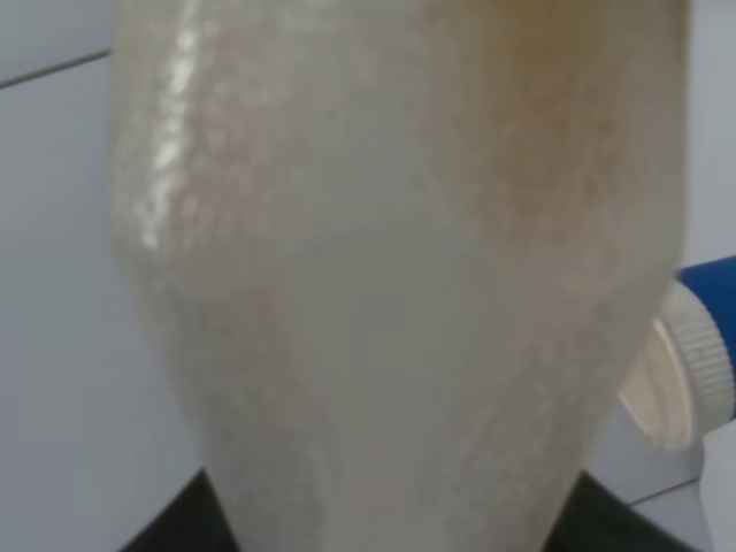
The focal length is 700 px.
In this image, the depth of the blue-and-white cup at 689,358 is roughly 32.6 centimeters.
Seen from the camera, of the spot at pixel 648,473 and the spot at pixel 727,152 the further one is the spot at pixel 648,473.
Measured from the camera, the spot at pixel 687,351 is 32.6 centimeters away.
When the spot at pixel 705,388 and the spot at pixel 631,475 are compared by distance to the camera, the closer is the spot at pixel 705,388.
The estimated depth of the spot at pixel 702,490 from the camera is 44.6 centimeters.
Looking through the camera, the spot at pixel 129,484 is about 45.7 centimeters away.
